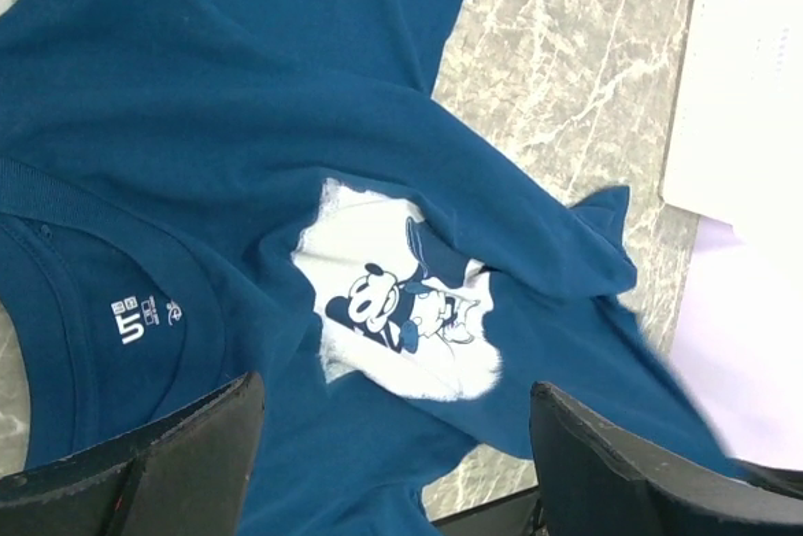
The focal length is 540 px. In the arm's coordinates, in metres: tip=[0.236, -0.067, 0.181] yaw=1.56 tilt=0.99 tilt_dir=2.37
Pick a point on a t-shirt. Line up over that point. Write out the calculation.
T-shirt: pixel (230, 187)
Where the gripper would land: (157, 306)
Gap right in the image ~ 0.039 m
Gap up in the image ~ 0.057 m
Image right, in the arm's axes = (cos(yaw), sin(yaw)) = (cos(1.56), sin(1.56)) = (0.011, 1.000)
Image up, in the arm's axes = (-sin(yaw), cos(yaw)) = (-1.000, 0.011)
Move = gap right * image right + gap up * image up = 0.039 * (0.011, 1.000) + 0.057 * (-1.000, 0.011) = (-0.057, 0.040) m
New position = tip + move = (0.236, -0.067) + (-0.057, 0.040) = (0.179, -0.027) m
Length of the move = sqrt((-0.057)**2 + 0.040**2) = 0.070 m
Lined up already (within 0.02 m)? 0.070 >= 0.02, so no
